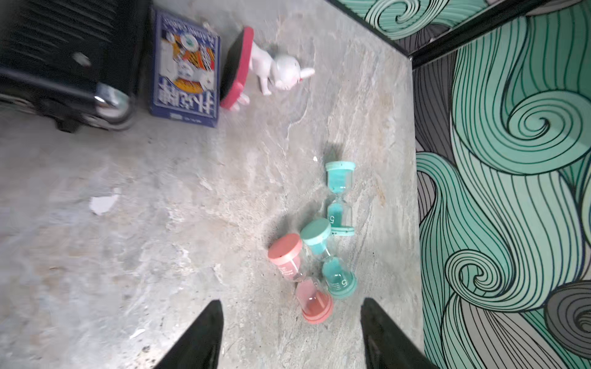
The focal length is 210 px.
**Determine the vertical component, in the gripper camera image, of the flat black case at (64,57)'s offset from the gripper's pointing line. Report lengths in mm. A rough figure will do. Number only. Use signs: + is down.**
-98

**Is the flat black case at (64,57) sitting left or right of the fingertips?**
left

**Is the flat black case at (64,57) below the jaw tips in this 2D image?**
no

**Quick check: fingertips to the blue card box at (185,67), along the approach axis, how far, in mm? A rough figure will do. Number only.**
169

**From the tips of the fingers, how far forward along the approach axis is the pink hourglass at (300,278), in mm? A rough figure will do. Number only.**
126

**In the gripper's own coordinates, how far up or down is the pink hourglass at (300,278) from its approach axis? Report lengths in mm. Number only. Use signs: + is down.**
128

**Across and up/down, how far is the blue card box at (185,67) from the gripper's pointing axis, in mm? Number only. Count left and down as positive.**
(104, -96)

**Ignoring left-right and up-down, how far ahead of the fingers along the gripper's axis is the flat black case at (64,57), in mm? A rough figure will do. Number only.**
84

